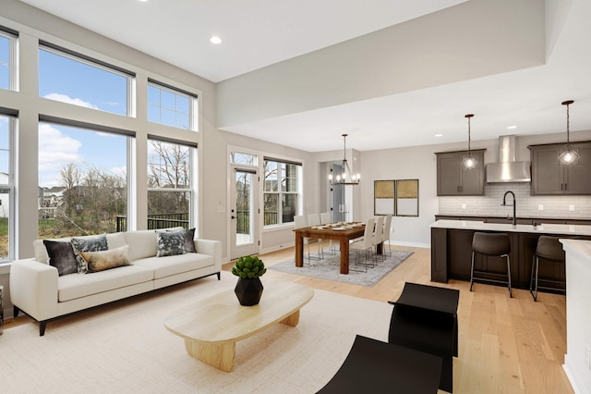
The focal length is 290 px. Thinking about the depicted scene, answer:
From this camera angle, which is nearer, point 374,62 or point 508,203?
point 374,62

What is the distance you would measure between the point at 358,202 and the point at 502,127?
379cm

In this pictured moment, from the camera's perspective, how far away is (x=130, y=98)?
4.45 meters

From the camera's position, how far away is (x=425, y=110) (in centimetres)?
455

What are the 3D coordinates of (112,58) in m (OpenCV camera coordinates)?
(-2.61, -1.97, 4.13)

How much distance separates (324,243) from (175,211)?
444cm

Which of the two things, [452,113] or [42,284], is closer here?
[42,284]

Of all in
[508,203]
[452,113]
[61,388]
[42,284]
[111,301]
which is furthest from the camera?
[508,203]

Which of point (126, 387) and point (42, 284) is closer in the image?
point (126, 387)

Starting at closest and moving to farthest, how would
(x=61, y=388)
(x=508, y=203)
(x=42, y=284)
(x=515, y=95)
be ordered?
(x=61, y=388) → (x=42, y=284) → (x=515, y=95) → (x=508, y=203)

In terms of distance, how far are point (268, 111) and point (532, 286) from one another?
4.73 meters

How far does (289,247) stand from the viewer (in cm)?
755

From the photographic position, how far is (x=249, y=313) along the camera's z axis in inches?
91.6

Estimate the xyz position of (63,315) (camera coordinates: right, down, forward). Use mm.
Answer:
(-2243, 1146, 2803)

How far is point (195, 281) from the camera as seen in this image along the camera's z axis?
4.41 m

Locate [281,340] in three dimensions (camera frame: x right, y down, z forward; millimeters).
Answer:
(-128, 1283, 2594)

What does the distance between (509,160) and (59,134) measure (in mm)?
7983

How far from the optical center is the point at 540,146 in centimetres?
595

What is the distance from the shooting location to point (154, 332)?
2.76 meters

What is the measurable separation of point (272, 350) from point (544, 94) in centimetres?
461

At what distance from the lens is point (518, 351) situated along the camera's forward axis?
244cm

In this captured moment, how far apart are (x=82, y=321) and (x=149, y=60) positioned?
12.5 ft

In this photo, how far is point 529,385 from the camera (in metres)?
2.01
